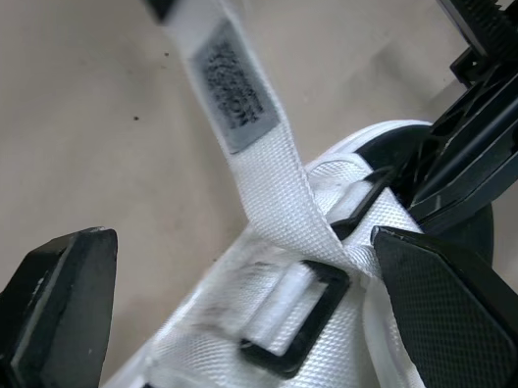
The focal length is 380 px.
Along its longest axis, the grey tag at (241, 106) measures 0.04 m.
